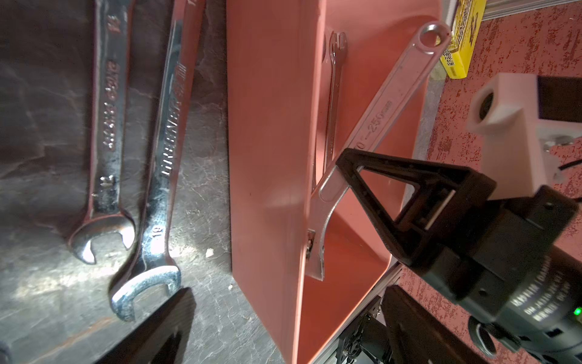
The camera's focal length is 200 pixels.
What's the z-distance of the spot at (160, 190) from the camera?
4.8 inches
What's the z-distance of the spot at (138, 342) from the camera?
2.5 inches
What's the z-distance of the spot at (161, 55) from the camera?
4.4 inches
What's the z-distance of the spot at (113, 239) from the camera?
4.5 inches
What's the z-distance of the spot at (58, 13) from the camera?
3.3 inches
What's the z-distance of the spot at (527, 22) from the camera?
20.2 inches
